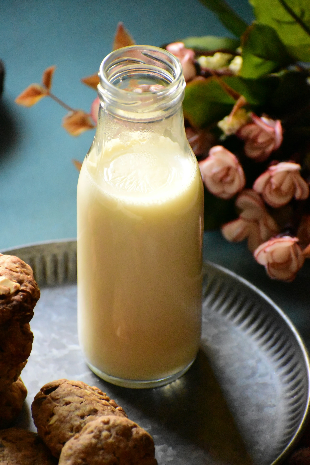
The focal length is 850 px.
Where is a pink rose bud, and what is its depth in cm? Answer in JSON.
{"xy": [250, 222], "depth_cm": 44.2}
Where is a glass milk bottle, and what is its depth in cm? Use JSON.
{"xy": [140, 227], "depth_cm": 34.5}
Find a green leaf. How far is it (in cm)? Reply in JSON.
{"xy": [219, 101], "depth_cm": 44.2}
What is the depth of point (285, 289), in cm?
45.1
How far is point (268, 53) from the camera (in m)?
0.44
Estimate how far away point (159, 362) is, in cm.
38.0
